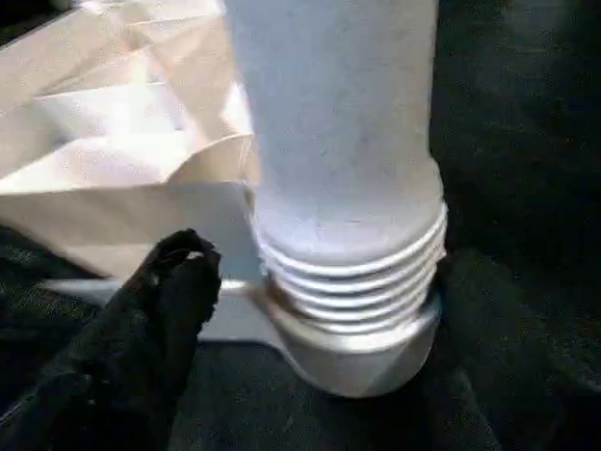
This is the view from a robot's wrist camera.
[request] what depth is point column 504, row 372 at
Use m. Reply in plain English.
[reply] 0.067 m from the camera.
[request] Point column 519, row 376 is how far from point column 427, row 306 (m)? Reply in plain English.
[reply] About 0.031 m apart.
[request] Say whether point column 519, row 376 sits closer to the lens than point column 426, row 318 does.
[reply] yes
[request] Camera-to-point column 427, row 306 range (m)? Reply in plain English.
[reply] The depth is 0.094 m.
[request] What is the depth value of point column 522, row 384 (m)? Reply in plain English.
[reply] The depth is 0.064 m.
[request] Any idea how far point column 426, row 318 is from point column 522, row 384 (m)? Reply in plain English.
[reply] Somewhere around 0.032 m.
